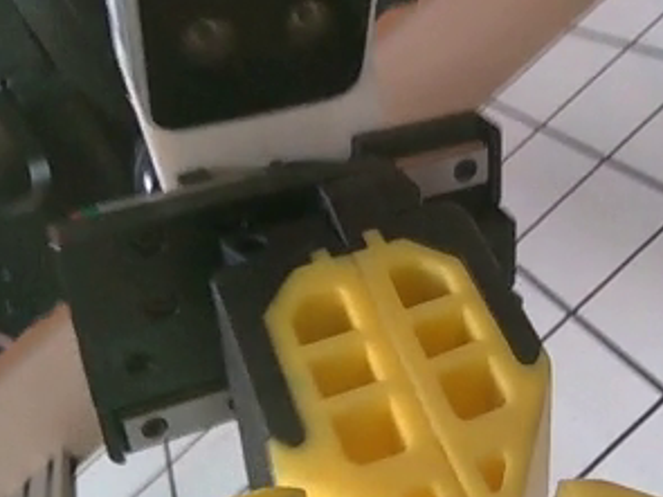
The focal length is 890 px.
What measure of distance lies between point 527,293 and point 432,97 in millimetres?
325

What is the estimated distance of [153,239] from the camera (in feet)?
0.579

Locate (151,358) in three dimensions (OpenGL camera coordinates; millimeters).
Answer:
(-37, -23, -191)

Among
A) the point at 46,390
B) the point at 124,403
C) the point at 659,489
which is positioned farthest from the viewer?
the point at 46,390

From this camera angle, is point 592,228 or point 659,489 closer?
point 659,489

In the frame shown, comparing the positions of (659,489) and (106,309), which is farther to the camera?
(659,489)

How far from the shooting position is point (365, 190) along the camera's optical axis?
0.583ft

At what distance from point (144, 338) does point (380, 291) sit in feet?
0.179

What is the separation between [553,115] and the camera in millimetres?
703

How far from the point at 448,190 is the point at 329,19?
0.211 feet

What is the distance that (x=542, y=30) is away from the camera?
0.851 metres

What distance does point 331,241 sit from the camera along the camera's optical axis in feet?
0.561

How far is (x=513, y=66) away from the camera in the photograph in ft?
2.812

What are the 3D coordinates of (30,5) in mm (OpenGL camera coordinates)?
(-77, 63, -232)

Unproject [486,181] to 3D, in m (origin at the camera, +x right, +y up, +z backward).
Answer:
(0.037, 0.016, -0.208)

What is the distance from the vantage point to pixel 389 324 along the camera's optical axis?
0.513ft

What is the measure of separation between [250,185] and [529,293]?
1.384 feet

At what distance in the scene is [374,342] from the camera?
154 mm

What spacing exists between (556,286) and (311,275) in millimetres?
419

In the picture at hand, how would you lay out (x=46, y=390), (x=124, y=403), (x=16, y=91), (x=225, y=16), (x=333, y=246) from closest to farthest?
(x=225, y=16) < (x=333, y=246) < (x=124, y=403) < (x=16, y=91) < (x=46, y=390)

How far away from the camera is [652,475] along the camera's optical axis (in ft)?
1.363

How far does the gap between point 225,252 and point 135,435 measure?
0.176ft
